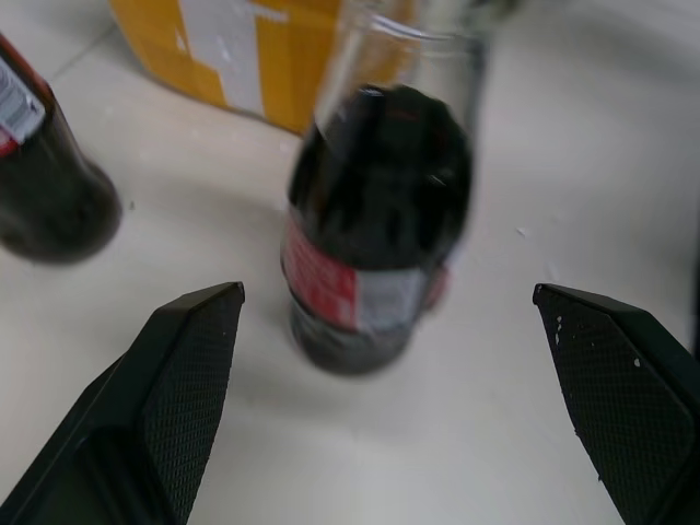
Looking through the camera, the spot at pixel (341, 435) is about seven inches away.
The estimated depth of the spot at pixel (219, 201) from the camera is nine inches.
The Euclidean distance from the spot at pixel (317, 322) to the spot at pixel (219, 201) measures five inches.
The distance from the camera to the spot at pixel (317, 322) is six inches.
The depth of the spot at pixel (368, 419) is eight inches.
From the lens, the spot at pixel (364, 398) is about eight inches away.
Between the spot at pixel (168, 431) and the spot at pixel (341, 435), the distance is five inches.
